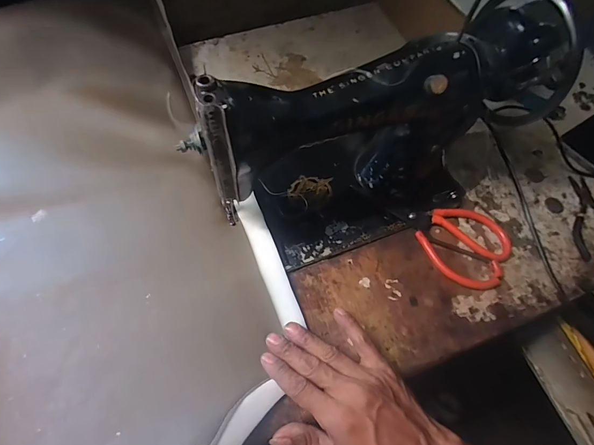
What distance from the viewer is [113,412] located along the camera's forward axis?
31.3 centimetres

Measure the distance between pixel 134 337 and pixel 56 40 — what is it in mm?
432

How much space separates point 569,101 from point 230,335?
1.999ft

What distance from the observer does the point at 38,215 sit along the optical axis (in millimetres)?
406

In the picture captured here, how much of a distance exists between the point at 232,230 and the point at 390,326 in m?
0.211

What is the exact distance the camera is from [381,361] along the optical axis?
331mm

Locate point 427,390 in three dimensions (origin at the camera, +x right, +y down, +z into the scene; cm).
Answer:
(40.0, 51.7, 105.4)

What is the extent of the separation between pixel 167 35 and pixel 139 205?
0.278 metres

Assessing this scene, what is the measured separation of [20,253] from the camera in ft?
1.246

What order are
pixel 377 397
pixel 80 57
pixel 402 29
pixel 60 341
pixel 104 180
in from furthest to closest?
pixel 402 29 > pixel 80 57 > pixel 104 180 > pixel 60 341 > pixel 377 397

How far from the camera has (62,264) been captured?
1.236ft

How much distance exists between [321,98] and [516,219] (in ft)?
1.040

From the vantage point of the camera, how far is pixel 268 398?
1.044 ft

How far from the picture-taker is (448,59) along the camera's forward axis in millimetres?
310

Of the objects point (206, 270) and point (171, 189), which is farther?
point (171, 189)

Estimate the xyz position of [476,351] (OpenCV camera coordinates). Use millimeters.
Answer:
(500, 361, 963)

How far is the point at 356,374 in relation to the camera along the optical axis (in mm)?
318

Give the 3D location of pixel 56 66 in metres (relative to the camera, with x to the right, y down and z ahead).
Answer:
(-0.335, -0.217, 0.479)

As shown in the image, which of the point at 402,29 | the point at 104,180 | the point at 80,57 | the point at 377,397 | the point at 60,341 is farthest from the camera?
the point at 402,29

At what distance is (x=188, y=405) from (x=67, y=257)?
214 millimetres

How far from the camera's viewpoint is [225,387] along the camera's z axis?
0.323 metres

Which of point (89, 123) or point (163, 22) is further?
point (163, 22)

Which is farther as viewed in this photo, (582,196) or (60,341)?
(582,196)
